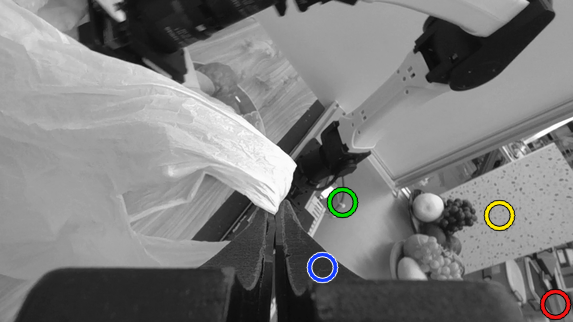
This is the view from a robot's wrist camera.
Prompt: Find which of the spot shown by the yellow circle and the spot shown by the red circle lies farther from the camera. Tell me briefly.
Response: Looks like the spot shown by the red circle.

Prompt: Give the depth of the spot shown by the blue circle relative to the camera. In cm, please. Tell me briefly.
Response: Estimated at 7.9cm.

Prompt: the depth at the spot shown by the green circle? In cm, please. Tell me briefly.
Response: Roughly 74.5cm.

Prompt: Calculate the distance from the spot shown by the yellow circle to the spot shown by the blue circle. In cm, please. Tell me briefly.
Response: Around 266.4cm, point to point.

